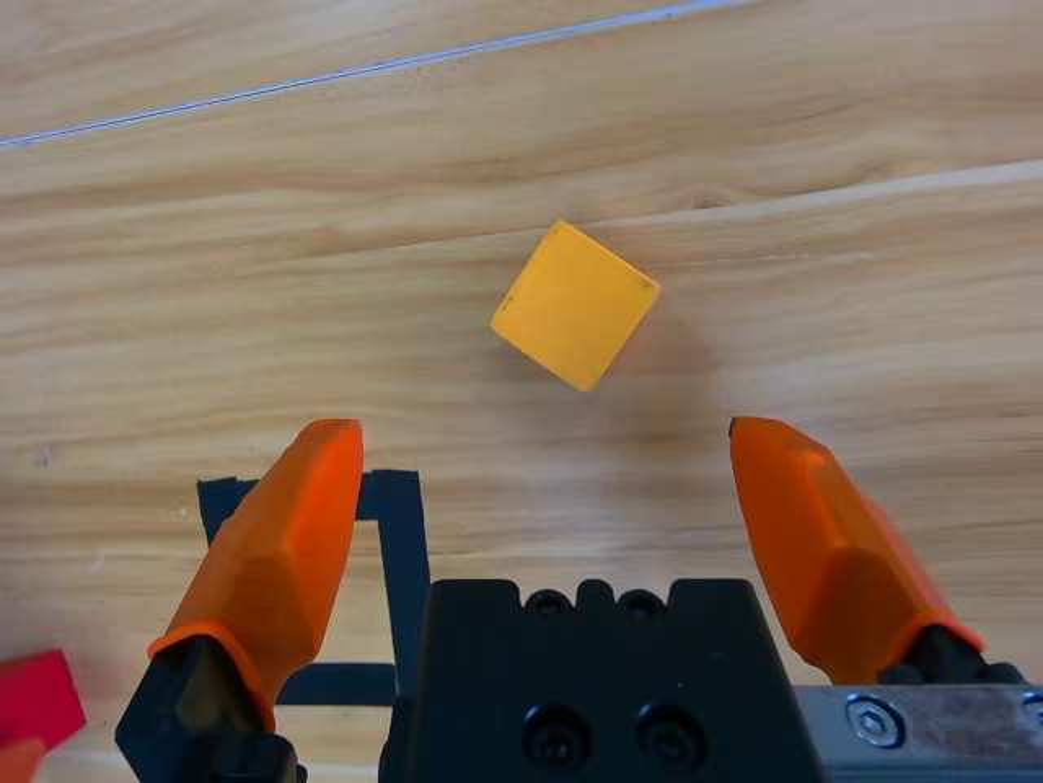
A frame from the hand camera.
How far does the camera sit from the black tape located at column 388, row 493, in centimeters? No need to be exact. I'd estimate 26 cm.
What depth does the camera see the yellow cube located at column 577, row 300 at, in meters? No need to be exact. Maybe 0.20 m.
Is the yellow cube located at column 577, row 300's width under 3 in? yes
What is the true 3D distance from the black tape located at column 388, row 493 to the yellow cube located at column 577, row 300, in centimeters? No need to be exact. The distance is about 12 cm.
